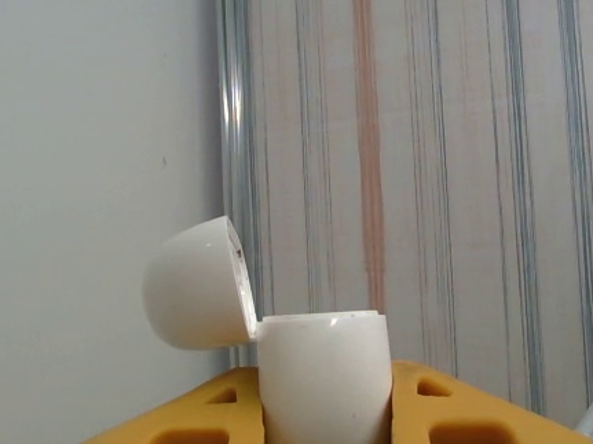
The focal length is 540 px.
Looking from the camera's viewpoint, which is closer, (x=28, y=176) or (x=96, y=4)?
(x=28, y=176)

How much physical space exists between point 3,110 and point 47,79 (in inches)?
3.09

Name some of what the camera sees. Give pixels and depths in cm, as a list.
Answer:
- white charging case (322, 404): 7.5 cm

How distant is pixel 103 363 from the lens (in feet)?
2.602

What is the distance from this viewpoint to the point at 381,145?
32.58 inches

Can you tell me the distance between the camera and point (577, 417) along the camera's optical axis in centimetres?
68.7

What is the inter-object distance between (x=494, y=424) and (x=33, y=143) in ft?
2.431

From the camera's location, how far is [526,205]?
0.716 metres

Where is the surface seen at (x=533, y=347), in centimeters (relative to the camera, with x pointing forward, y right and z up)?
(71.6, 32.0, -16.9)

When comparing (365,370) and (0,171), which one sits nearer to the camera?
(365,370)

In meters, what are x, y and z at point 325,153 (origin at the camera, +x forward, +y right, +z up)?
(0.879, 0.048, 0.113)

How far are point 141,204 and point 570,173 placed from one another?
0.628m

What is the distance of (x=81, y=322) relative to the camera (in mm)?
762

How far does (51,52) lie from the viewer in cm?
72.3

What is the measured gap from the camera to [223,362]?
1.014m

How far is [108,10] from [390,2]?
1.412 feet

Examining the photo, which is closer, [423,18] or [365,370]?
[365,370]

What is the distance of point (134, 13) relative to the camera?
0.842m
